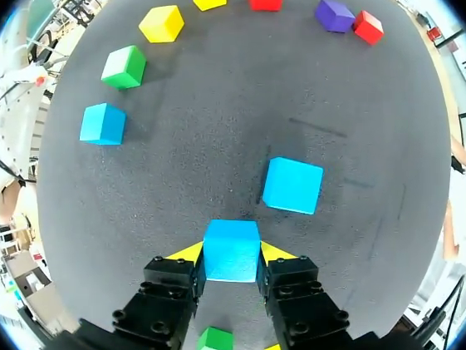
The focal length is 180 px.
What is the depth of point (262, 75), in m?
0.123
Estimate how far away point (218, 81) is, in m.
0.125
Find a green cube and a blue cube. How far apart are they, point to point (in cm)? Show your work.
Green cube: pixel (125, 63), depth ≈ 9.8 cm
Blue cube: pixel (293, 181), depth ≈ 9.8 cm
Difference across the image ≈ 15.7 cm
Depth difference = 9.8 − 9.8 = 0.0 cm
Total distance = √(difference across the image² + depth difference²) = √(15.7² + 0.0²) = 15.7 cm
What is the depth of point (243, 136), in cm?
12.6
